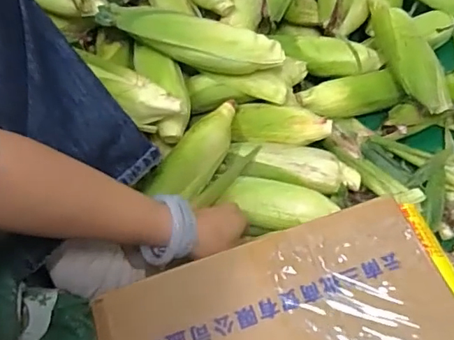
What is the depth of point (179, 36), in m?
0.672
